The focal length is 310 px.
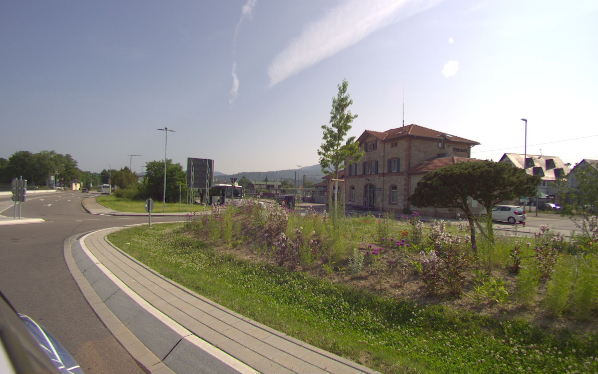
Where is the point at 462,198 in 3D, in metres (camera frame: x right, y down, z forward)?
(3.78, 0.28, 6.97)

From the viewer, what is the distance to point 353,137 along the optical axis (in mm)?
14692

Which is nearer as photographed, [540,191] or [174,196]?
[540,191]

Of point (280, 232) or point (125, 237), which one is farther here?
point (125, 237)

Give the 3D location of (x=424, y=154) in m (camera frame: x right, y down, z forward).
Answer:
(14.77, -3.48, 35.42)

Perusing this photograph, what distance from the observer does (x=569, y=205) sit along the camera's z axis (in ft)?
33.4

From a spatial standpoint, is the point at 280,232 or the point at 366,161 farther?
the point at 366,161

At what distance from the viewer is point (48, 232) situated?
46.1 feet

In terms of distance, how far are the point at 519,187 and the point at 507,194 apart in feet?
3.23

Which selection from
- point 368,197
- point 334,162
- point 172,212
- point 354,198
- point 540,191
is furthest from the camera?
point 354,198

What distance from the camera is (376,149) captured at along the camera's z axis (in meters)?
39.8

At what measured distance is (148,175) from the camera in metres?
50.7

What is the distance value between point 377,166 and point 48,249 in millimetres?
35519

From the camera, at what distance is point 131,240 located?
10804 millimetres

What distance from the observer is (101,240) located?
937cm

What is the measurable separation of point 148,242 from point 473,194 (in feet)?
32.9

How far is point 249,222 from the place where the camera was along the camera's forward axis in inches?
385

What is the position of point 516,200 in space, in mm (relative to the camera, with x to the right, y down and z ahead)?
(4895, 320, 6853)

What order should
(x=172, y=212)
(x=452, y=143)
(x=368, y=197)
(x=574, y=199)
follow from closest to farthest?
(x=574, y=199) → (x=172, y=212) → (x=452, y=143) → (x=368, y=197)

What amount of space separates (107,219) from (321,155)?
19.3 m

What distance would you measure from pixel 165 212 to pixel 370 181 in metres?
25.0

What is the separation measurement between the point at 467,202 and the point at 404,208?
29.5m

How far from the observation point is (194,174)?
1499 inches
